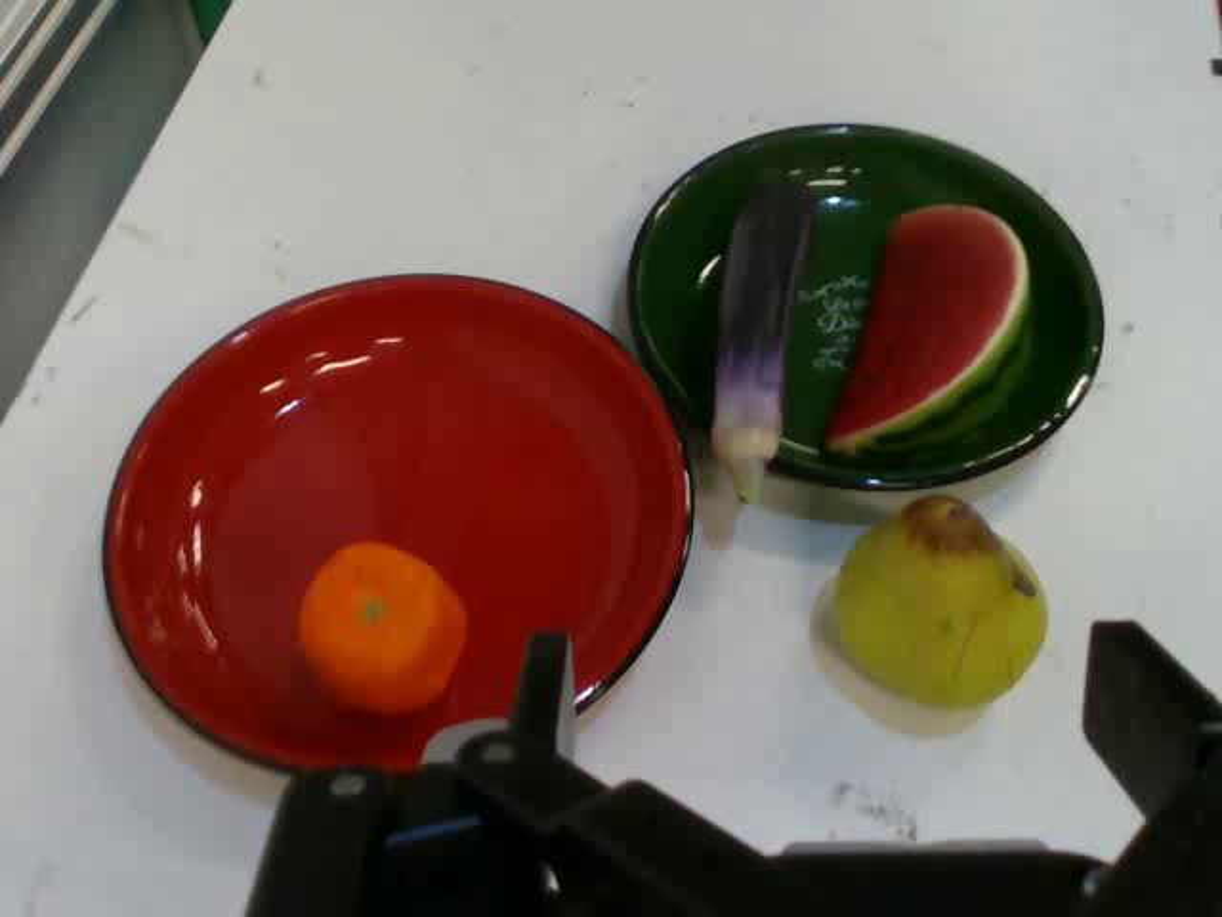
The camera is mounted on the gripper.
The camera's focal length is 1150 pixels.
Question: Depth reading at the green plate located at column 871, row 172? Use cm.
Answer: 61.5 centimeters

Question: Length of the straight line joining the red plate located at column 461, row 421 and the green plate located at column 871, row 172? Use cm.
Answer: 25.9 centimeters

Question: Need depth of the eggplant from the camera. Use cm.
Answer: 54.6 centimeters

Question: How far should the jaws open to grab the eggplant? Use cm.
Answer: 2.9 centimeters

